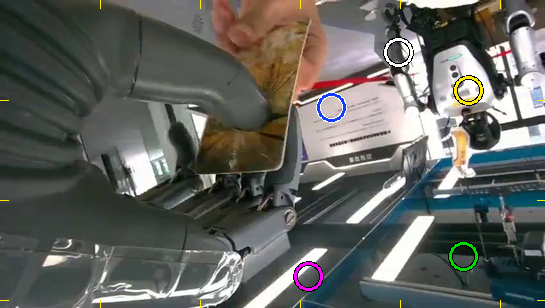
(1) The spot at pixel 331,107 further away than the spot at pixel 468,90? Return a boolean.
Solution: true
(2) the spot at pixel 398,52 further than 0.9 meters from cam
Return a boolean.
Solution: true
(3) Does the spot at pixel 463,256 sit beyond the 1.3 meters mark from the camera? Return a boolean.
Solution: true
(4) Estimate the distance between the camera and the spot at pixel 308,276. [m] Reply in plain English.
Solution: The depth is 2.57 meters.
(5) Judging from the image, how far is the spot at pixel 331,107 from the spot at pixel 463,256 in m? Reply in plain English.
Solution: Roughly 4.46 meters.
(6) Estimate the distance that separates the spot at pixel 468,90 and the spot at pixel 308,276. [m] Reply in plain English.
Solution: 1.97 meters
